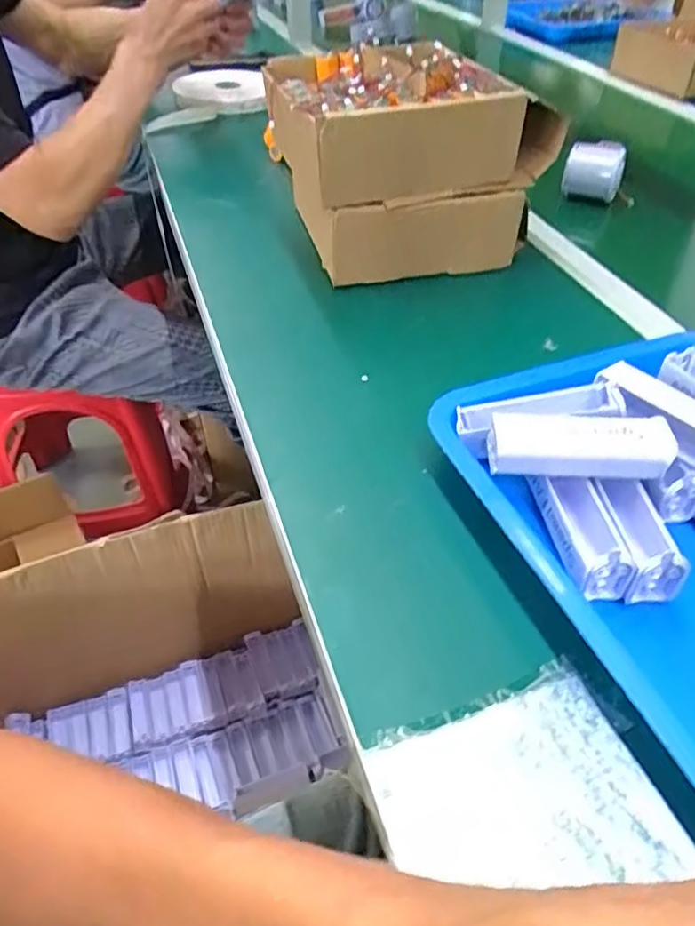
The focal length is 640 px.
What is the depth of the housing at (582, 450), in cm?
37.6
